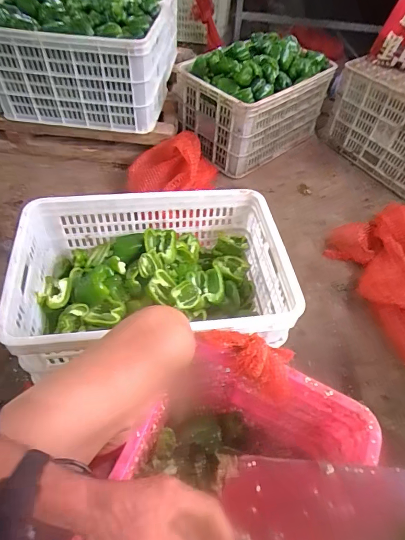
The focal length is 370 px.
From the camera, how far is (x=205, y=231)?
93.4 cm

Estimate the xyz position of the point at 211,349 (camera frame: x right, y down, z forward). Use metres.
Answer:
(0.016, 0.135, 0.632)

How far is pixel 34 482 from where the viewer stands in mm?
342

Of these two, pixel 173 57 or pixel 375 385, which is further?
pixel 173 57

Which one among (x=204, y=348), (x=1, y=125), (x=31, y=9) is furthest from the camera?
(x=1, y=125)

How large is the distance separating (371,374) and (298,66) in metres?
1.033

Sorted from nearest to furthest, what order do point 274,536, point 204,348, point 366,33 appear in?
point 274,536
point 204,348
point 366,33

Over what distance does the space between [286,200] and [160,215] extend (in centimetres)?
58.0

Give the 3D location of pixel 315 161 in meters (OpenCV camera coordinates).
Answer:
(0.437, -0.417, 1.400)

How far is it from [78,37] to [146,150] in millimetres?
371

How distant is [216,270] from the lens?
0.825 meters

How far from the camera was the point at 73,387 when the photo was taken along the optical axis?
40.4cm

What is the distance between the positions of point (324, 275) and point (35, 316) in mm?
770

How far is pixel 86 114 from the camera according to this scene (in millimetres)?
1115

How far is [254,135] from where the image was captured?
1211 millimetres

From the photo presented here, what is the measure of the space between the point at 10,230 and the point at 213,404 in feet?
2.507

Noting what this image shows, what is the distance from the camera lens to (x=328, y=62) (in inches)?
52.76

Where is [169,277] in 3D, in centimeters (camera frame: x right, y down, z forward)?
(-7.3, 1.7, 81.3)

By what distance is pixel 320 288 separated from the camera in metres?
1.046

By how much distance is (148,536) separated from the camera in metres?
0.327

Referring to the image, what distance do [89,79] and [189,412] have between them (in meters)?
0.915

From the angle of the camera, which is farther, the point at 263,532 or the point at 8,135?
the point at 8,135

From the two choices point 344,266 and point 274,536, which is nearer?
point 274,536
